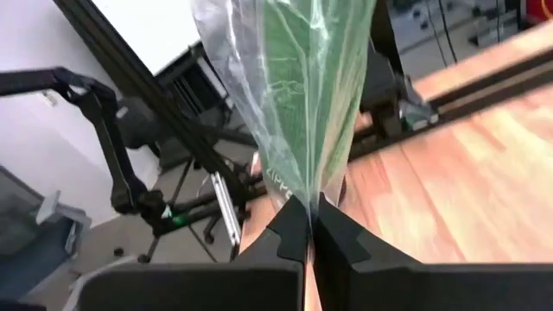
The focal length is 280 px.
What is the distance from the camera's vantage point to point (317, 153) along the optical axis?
0.303ft

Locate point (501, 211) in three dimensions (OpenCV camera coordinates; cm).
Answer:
(29.1, 7.2, 36.7)

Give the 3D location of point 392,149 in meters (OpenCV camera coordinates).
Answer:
(0.218, -0.014, 0.549)

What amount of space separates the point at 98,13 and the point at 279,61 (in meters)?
0.488

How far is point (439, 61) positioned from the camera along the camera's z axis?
2.123 meters

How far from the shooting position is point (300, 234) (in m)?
0.072

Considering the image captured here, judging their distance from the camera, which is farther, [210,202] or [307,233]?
[210,202]

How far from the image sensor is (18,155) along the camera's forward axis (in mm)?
2145

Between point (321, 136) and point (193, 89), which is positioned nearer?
point (321, 136)

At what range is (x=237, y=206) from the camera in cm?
64.7

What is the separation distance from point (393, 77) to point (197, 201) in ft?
1.809

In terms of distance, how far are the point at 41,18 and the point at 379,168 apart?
10.684ft

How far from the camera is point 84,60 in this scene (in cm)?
266.1

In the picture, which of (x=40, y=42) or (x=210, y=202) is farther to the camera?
(x=40, y=42)

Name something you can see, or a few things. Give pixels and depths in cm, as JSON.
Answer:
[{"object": "roll", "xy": [310, 86], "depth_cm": 8.9}, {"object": "bag", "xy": [304, 192], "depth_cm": 9.6}]

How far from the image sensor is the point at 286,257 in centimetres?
6.0

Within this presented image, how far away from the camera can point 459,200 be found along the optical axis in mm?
405

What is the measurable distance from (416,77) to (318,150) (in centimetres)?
233.6
